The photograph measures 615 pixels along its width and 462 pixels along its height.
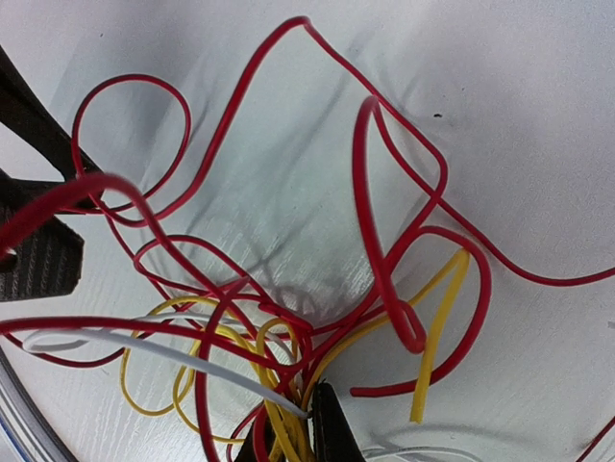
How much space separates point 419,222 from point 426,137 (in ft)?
0.079

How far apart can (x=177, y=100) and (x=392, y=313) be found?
10.3cm

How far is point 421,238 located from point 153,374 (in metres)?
0.115

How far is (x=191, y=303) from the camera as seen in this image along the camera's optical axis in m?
0.110

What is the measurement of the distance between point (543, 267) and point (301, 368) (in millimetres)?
77

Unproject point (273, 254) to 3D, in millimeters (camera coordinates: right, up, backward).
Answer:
(-8, -7, -100)

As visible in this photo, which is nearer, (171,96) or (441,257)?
(441,257)

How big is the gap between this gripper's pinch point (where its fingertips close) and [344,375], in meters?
0.016

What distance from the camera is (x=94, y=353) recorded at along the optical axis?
132 millimetres

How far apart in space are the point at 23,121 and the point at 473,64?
0.467 ft

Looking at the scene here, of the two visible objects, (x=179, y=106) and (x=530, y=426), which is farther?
(x=179, y=106)

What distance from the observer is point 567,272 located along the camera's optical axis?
0.241 feet

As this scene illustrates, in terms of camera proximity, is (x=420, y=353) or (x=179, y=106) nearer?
(x=420, y=353)

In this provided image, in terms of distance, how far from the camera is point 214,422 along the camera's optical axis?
0.363 feet

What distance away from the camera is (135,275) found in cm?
11.9

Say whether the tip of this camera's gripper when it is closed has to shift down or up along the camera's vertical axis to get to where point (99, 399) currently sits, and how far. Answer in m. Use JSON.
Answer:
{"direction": "down", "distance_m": 0.035}

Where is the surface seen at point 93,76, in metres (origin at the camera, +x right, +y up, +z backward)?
(-0.100, 0.075, -0.127)

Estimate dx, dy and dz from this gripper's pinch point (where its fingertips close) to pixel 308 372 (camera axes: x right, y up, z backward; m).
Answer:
(0.003, 0.010, 0.000)

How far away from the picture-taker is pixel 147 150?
115 mm

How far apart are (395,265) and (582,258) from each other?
0.058m

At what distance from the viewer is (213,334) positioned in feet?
0.320

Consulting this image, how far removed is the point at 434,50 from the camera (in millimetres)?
83

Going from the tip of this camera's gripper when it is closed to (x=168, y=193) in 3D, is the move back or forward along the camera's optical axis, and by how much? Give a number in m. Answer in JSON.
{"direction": "forward", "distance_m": 0.019}

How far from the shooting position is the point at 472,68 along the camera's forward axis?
0.080m

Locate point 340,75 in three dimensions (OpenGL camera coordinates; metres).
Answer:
(0.012, 0.047, -0.092)
